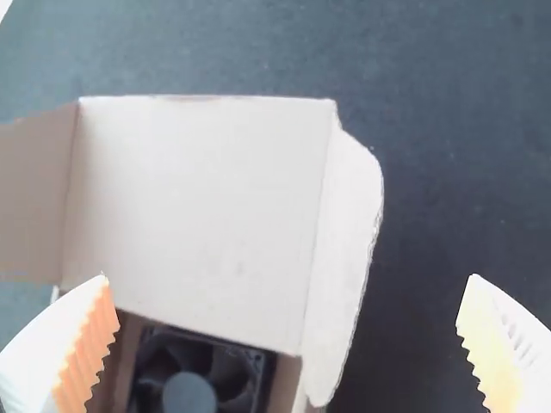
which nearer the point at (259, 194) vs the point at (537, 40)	the point at (259, 194)
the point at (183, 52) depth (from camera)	43 cm
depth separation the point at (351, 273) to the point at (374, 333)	15 cm
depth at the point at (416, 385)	29 cm
